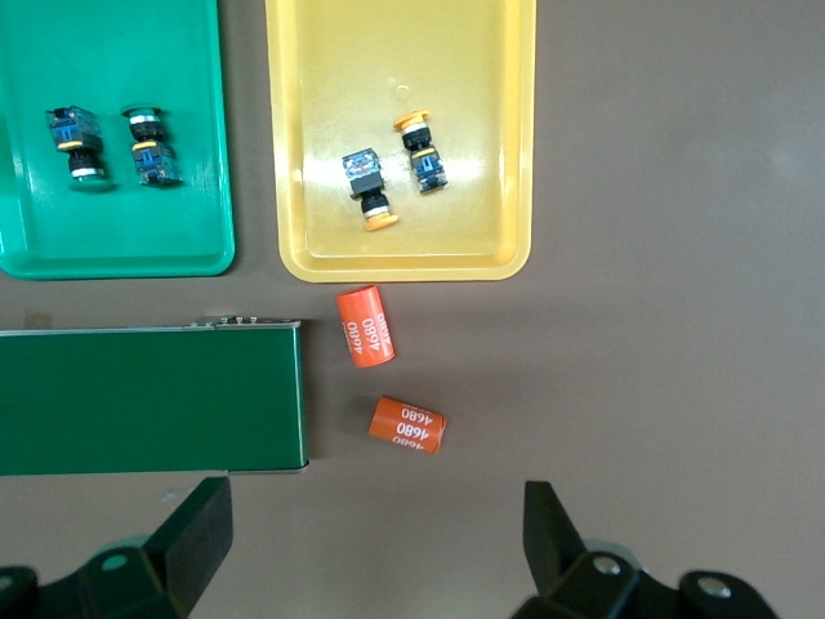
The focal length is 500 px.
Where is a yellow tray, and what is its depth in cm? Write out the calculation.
Location: (353, 65)
Opposite edges: (273, 141), (531, 141)
Size in the image = 531 - 273 = 258 px
Actual size ≈ 26.3 cm
Distance = focal length * actual size / size in the image = 500 * 26.3 / 258 = 51.0 cm
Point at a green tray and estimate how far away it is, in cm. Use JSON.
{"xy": [105, 57], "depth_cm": 51.1}
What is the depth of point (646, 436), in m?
0.596
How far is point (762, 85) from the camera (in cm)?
53.0
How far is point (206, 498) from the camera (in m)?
0.134
